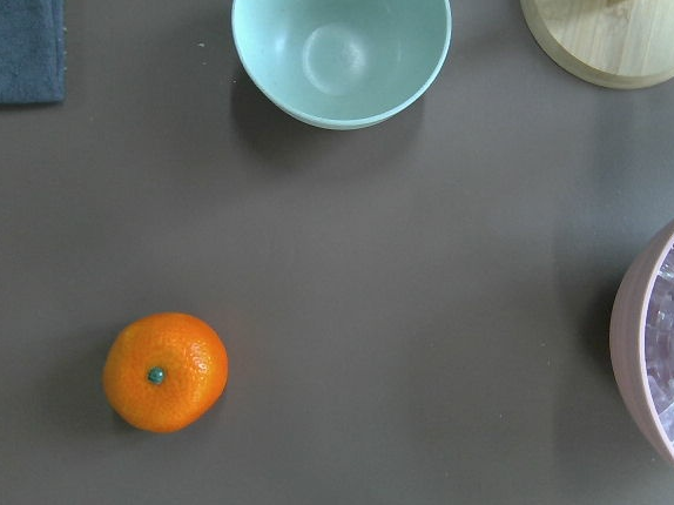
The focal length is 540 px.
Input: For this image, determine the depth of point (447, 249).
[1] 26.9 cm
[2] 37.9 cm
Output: [2] 37.9 cm
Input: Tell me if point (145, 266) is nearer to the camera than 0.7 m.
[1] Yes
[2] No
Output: [1] Yes
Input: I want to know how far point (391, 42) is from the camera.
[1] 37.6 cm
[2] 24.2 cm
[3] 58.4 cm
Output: [1] 37.6 cm
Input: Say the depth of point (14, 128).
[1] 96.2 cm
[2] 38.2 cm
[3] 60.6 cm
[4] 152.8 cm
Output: [2] 38.2 cm
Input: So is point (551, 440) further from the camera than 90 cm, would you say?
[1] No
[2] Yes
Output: [1] No
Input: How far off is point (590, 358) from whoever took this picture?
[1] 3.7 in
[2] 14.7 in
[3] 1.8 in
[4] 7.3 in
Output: [2] 14.7 in
